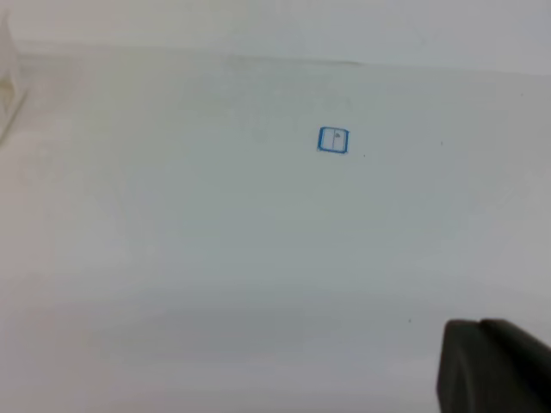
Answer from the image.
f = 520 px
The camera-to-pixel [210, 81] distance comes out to 47.3 cm.
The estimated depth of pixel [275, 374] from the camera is 26.5 cm.
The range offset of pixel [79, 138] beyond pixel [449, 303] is 7.4 cm.
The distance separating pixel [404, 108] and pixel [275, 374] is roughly 30.0 cm.
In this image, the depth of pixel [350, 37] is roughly 51.1 cm.
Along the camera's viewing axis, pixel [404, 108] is 47.4 cm out.
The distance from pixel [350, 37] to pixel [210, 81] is 14.7 cm.
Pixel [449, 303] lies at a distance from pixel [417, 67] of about 30.2 cm.
